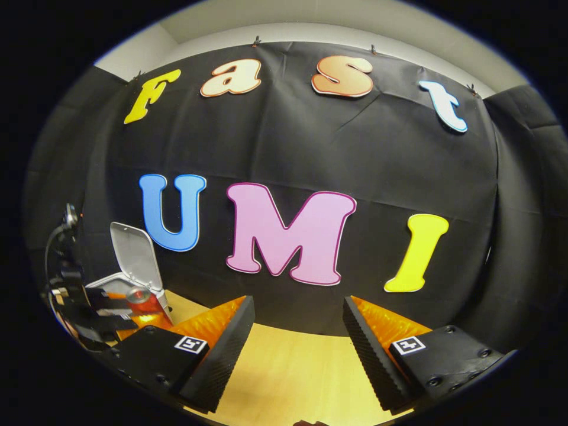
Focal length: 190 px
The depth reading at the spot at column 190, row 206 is 0.63 metres.
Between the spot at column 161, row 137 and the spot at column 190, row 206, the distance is 0.39 metres.
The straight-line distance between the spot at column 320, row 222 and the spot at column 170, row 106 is 0.85 metres.
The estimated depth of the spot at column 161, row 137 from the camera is 0.62 metres.
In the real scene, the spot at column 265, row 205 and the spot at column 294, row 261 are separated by 0.23 metres, point to point.
